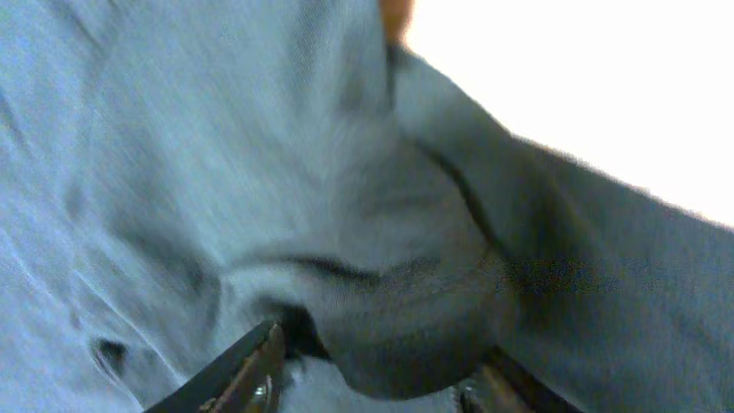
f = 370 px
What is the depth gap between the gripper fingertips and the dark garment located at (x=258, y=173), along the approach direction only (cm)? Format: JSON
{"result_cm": 3.7}
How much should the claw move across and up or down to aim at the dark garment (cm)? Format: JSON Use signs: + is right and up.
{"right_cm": -3.3, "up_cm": 3.2}
